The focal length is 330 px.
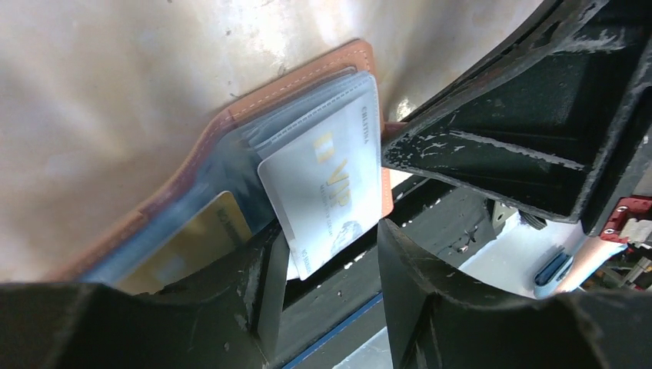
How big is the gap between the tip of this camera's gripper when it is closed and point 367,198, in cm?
2.6

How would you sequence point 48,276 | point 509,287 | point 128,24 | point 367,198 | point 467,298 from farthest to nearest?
point 509,287 > point 367,198 > point 48,276 > point 128,24 > point 467,298

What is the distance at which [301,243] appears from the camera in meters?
0.147

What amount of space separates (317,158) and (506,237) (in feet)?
0.968

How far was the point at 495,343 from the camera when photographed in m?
0.045

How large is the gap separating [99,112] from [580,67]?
5.56 inches

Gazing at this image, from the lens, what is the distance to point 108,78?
8.9cm

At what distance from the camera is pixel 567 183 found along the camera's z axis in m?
0.118

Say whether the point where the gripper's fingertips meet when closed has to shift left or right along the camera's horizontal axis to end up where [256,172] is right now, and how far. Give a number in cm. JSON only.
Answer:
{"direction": "left", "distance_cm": 2.7}

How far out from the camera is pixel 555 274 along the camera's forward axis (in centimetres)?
52.2

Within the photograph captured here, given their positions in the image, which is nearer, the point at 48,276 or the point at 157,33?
the point at 157,33

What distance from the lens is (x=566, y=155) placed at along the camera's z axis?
0.112 m

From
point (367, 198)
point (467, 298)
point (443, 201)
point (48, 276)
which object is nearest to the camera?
point (467, 298)

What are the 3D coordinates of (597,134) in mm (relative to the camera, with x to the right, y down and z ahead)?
(83, -16, 103)

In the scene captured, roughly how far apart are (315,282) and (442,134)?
120 millimetres

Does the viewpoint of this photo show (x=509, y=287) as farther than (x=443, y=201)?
Yes

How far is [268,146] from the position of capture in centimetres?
11.2

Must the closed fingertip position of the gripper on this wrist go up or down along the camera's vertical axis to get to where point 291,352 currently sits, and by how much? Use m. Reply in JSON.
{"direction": "down", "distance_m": 0.098}

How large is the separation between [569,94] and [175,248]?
144 mm

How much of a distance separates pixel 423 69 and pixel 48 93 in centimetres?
13.6

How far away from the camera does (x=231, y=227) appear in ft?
0.425

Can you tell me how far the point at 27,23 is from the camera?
0.247 ft

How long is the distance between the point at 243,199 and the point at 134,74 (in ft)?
0.184

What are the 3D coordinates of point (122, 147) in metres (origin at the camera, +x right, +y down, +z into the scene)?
(-0.064, -0.011, 0.100)

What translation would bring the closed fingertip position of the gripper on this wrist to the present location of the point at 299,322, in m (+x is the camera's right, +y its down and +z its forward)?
(-0.021, 0.070, 0.066)

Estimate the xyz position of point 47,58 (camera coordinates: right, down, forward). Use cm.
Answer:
(-6.9, -3.1, 8.0)

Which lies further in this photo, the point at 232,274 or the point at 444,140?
the point at 444,140
